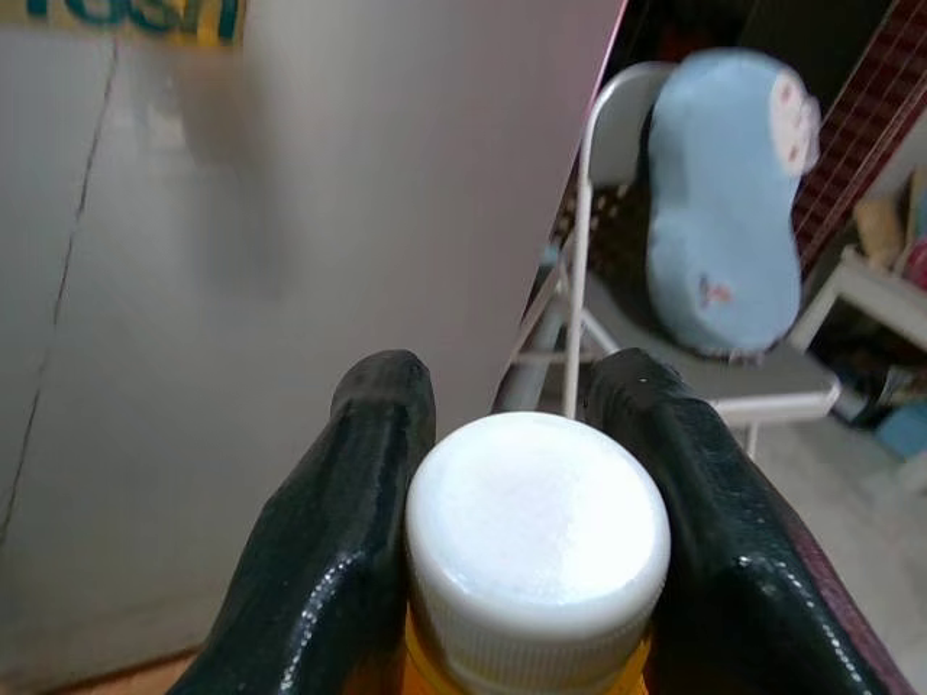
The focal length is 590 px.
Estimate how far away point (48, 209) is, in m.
0.29
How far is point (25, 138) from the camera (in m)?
0.27
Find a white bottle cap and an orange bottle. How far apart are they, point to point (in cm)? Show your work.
White bottle cap: pixel (536, 526), depth ≈ 6.2 cm
Orange bottle: pixel (529, 581), depth ≈ 5.8 cm
Difference across the image ≈ 0.4 cm
Depth difference = 6.2 - 5.8 = 0.4 cm
Distance = √(difference across the image² + depth difference²) = √(0.4² + 0.4²) = 0.6 cm
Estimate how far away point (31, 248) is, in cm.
29.6
